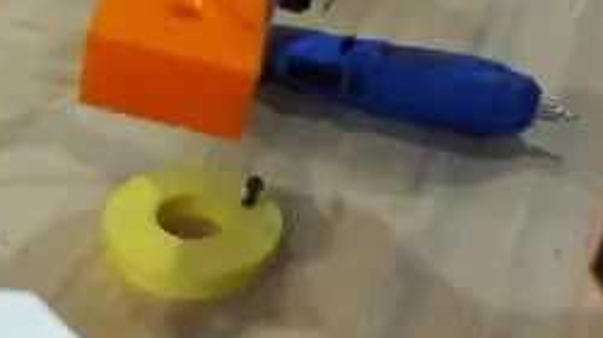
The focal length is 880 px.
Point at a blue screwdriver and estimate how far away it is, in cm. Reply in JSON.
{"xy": [420, 85], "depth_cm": 51.6}
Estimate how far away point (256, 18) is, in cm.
20.7
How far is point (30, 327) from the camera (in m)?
0.14
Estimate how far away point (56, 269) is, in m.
0.42
